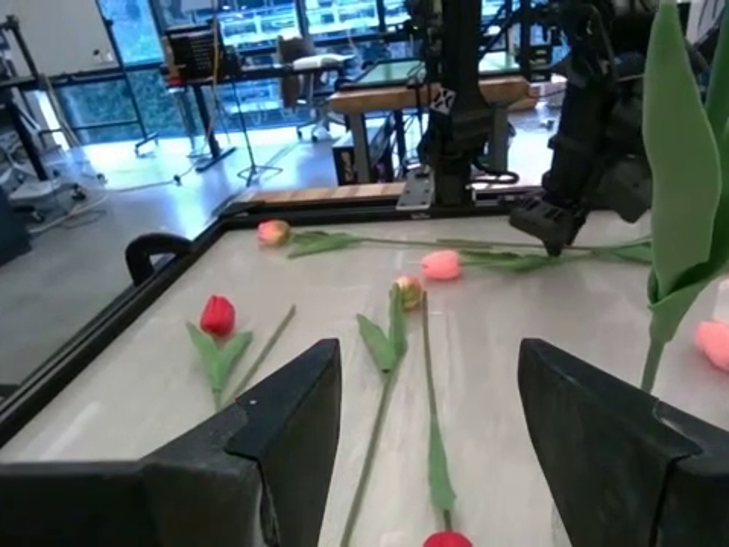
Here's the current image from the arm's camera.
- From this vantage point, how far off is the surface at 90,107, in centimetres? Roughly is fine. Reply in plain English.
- The camera sees the surface at 90,107 at a depth of 450 cm.
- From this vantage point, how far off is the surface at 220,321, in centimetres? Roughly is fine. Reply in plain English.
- The camera sees the surface at 220,321 at a depth of 50 cm.
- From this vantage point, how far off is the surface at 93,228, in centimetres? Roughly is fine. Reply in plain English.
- The camera sees the surface at 93,228 at a depth of 333 cm.
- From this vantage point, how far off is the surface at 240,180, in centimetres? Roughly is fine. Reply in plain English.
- The camera sees the surface at 240,180 at a depth of 378 cm.
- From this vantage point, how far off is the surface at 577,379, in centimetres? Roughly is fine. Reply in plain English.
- The camera sees the surface at 577,379 at a depth of 8 cm.
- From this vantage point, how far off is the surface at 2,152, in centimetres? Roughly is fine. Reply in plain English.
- The camera sees the surface at 2,152 at a depth of 366 cm.
